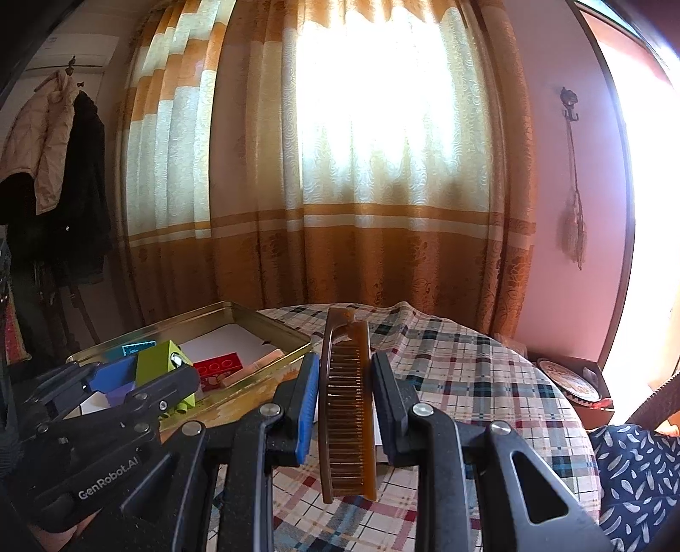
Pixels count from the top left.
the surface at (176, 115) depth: 759 mm
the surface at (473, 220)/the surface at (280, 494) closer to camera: The surface at (280, 494)
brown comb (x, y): (349, 408)
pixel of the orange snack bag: Not in frame
